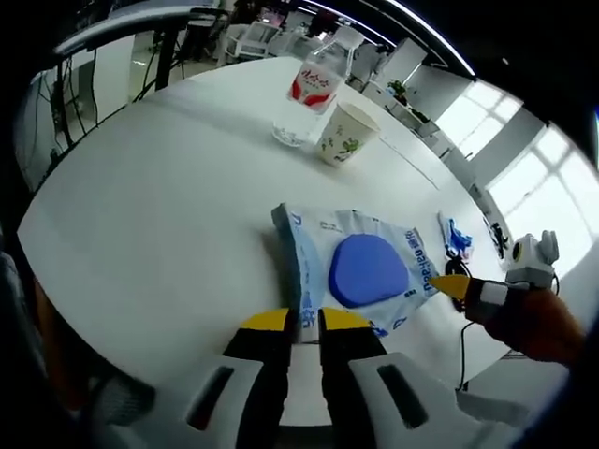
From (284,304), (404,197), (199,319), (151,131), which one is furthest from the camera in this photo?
(404,197)

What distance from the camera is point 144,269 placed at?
106 millimetres

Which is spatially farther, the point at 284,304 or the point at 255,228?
the point at 255,228

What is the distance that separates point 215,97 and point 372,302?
0.359 metres

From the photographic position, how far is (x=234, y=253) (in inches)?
5.87

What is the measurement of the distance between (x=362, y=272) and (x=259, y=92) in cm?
37.2

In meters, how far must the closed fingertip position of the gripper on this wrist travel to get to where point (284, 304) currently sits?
0.029

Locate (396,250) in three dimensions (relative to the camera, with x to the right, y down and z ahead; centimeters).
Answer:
(11.2, 3.4, 22.6)

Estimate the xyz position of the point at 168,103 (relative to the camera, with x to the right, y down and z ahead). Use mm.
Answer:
(-206, -179, 201)

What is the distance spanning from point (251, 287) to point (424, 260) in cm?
21.6

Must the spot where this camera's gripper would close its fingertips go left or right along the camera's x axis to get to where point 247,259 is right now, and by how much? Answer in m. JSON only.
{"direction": "left", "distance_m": 0.044}

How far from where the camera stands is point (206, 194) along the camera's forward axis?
0.164 meters

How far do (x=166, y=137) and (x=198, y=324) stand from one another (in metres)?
0.200

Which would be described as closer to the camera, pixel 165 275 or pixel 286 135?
pixel 165 275

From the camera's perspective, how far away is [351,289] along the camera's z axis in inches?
6.15

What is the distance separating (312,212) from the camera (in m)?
0.187

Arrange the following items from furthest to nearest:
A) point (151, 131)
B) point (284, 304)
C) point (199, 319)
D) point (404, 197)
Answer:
point (404, 197) → point (151, 131) → point (284, 304) → point (199, 319)

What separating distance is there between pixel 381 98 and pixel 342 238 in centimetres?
332.1

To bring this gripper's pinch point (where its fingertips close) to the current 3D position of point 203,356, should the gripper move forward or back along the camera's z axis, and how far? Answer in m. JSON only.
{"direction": "back", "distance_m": 0.027}

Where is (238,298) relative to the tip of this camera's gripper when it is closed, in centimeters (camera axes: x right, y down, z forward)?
(-4.7, 0.5, 0.8)

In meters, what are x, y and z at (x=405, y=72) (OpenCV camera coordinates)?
(2.778, -4.173, 3.770)

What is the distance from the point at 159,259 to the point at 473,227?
94.2 centimetres

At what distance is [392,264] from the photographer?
0.195m

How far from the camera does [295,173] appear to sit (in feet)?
0.764

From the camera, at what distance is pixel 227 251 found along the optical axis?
148mm

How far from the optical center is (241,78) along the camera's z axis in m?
0.340

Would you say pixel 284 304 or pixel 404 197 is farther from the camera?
pixel 404 197
